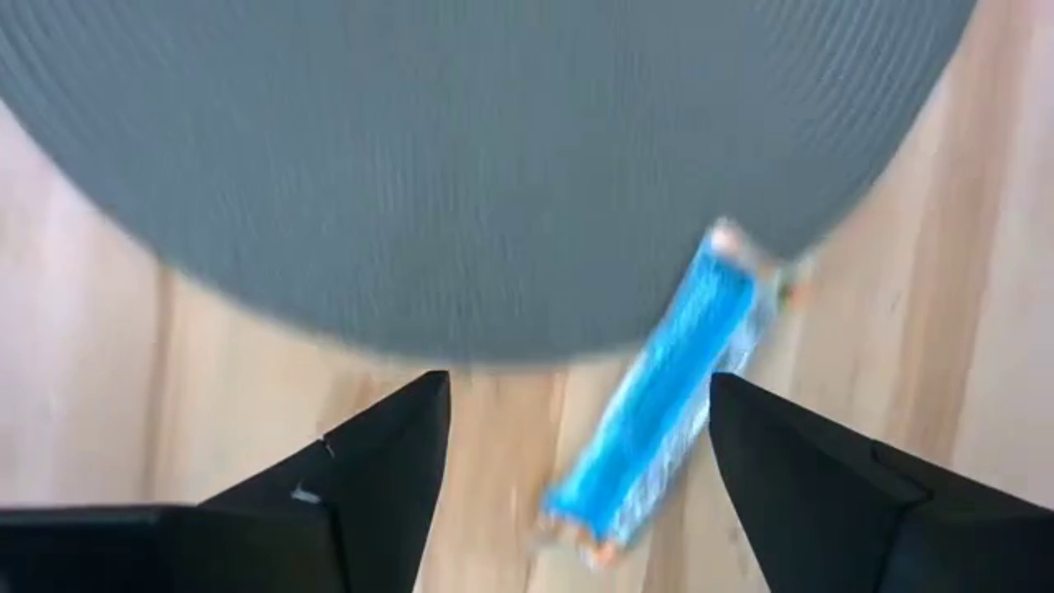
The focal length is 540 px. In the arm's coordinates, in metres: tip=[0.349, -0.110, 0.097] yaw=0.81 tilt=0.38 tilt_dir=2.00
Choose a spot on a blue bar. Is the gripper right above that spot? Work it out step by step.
Blue bar: at (659, 404)
Where the gripper would land: (523, 354)
Error right in the picture ≈ 0.050 m
Error up in the picture ≈ -0.019 m
Picture right, in the arm's axes = (cos(yaw), sin(yaw)) = (cos(0.81), sin(0.81)) = (0.689, 0.724)
Picture up, in the arm's axes = (-sin(yaw), cos(yaw)) = (-0.724, 0.689)
Move = error right × picture right + error up × picture up = 0.050 × (0.689, 0.724) + (-0.019) × (-0.724, 0.689) = (0.048, 0.023) m
New position = tip + move = (0.349, -0.110) + (0.048, 0.023) = (0.397, -0.087) m
Distance to move = √(0.048² + 0.023²) = 0.053 m
Lined up (within 0.02 m)? 0.053 ≥ 0.02, so no
